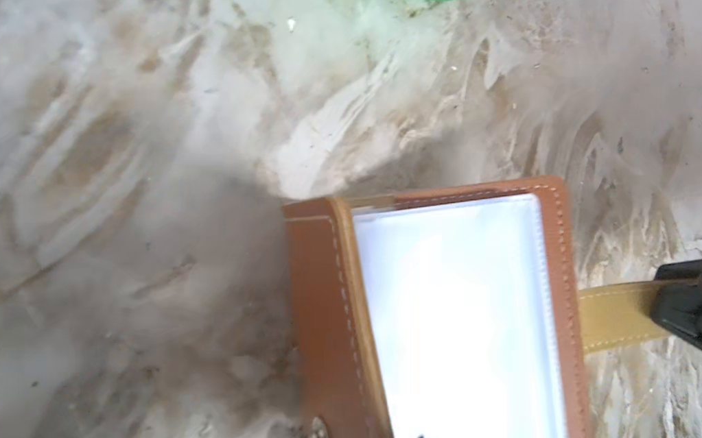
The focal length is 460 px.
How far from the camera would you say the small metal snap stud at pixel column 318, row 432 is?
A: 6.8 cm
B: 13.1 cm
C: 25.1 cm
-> B: 13.1 cm
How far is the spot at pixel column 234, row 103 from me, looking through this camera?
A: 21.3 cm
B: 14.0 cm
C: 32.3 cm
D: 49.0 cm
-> B: 14.0 cm
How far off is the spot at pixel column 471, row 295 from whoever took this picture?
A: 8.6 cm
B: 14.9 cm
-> B: 14.9 cm
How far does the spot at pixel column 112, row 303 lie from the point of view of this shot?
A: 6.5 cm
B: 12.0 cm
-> B: 12.0 cm
